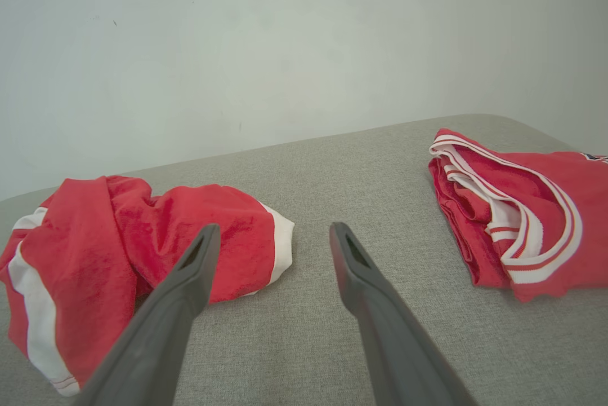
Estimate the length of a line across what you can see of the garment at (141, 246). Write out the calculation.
Physical size ≈ 19.6 cm
Edges: (10, 321), (240, 191)
Size in the image = √((240 - 10)² + (321 - 191)²) = 264 px
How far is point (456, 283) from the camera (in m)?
0.195
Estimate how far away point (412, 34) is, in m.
0.502
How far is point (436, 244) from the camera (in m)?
0.223
